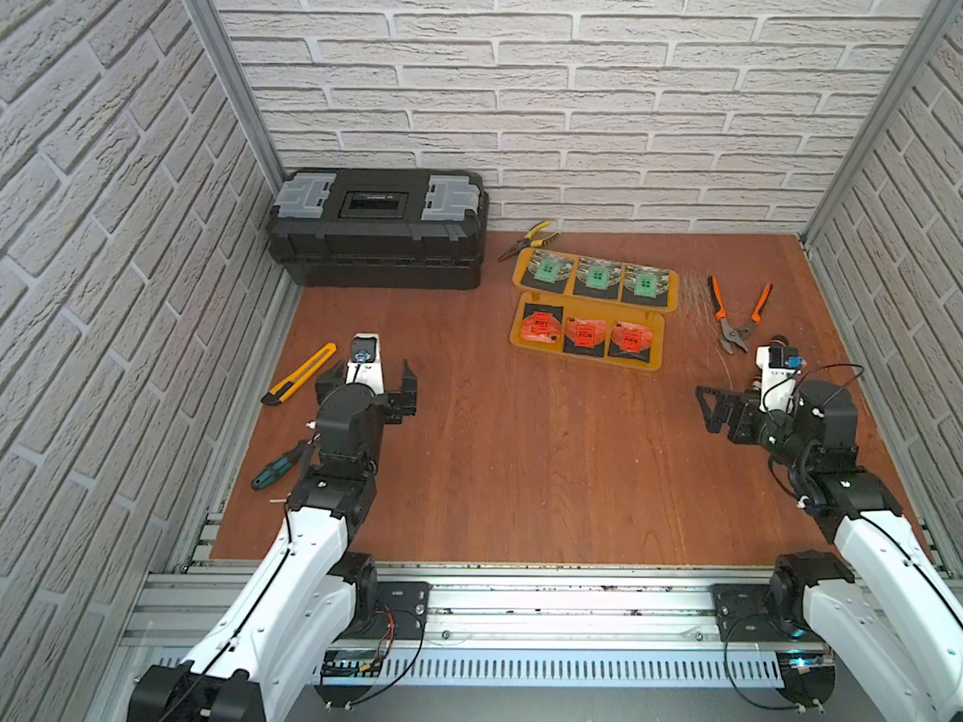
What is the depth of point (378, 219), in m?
1.026
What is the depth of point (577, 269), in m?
0.977
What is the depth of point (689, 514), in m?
0.849
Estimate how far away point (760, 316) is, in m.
1.079
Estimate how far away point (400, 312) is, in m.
1.089
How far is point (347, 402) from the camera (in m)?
0.633
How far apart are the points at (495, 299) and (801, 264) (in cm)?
68.8
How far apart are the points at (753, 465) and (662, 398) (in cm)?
18.2
